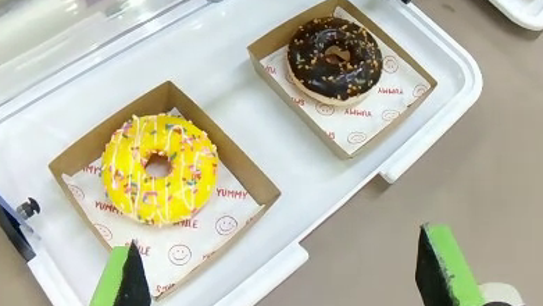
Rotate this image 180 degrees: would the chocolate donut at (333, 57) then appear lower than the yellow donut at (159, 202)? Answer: yes
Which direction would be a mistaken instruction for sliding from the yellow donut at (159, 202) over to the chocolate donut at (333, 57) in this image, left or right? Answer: left
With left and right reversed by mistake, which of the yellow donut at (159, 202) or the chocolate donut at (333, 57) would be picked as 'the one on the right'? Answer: the yellow donut
